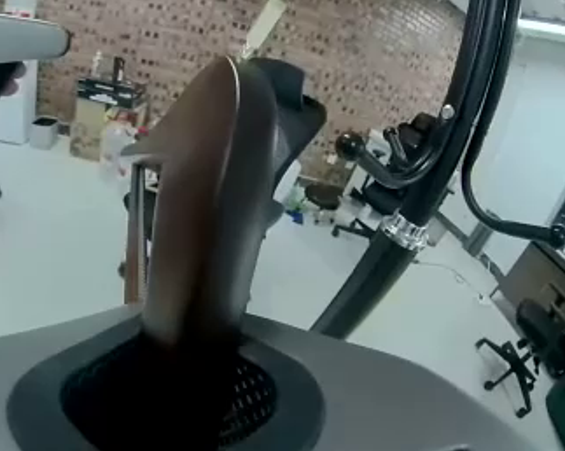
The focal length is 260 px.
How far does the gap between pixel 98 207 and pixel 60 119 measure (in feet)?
5.229

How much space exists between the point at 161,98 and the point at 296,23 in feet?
5.787

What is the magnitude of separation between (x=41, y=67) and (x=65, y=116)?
659 millimetres

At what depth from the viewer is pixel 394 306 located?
2.564 m

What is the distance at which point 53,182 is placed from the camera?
5.367 ft

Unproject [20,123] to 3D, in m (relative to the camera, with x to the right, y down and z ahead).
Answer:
(-2.473, -0.918, 1.590)

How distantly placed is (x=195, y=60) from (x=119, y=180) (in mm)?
1571

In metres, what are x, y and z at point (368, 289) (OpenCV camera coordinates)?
(0.127, 0.093, 0.421)

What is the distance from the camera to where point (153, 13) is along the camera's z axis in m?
1.925

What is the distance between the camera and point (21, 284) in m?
1.008

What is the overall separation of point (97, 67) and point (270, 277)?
2.452 meters

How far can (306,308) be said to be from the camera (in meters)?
2.071

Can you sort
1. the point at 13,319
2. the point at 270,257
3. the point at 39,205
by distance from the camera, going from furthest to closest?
the point at 270,257
the point at 39,205
the point at 13,319

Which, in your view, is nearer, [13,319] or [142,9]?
[13,319]

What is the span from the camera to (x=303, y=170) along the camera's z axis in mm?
3771

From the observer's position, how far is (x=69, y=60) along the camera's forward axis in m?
1.816

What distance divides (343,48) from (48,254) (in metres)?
3.625

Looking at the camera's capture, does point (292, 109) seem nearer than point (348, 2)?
Yes

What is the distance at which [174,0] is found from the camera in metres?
1.937

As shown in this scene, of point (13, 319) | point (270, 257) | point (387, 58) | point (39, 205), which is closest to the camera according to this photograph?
point (13, 319)

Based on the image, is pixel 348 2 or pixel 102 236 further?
pixel 348 2

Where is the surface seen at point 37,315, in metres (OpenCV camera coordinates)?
(-1.152, 0.546, 0.972)

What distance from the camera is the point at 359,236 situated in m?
3.322
